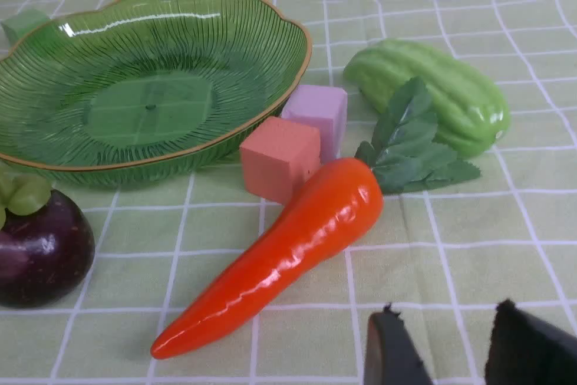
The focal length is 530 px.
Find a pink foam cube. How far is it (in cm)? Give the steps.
Pixel: (281, 145)
Edges: (267, 199), (289, 121)
Span in the image = sqrt((289 - 267)^2 + (199 - 121)^2) = 81 px
Real span ≈ 4.8 cm
Distance from the camera = focal length * real span / span in the image = 530 * 4.8 / 81 = 31.4 cm
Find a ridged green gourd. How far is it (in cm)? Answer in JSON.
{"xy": [470, 104], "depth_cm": 30.3}
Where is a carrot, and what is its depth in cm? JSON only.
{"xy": [402, 164], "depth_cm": 29.2}
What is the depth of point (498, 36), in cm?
43.1
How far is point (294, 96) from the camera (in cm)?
34.0
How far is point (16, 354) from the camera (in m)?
0.267
